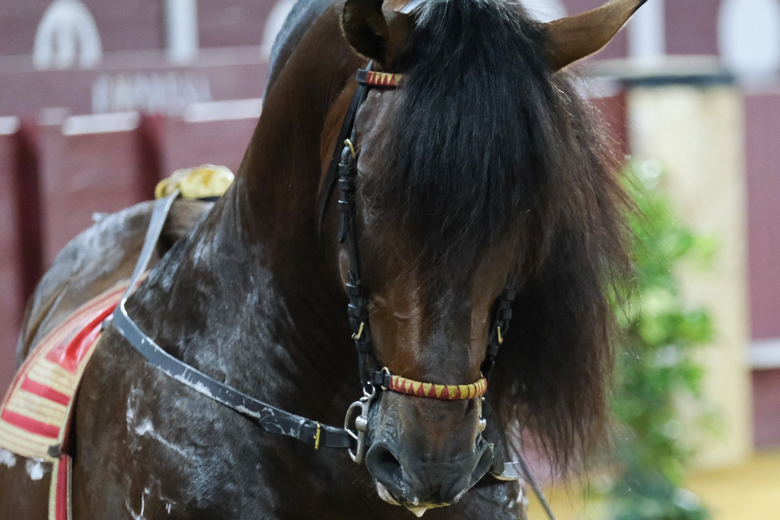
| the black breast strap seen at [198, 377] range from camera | 2.03 m |
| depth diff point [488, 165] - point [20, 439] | -0.56 m |
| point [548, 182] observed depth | 1.79 m |
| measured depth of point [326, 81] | 1.95 m |
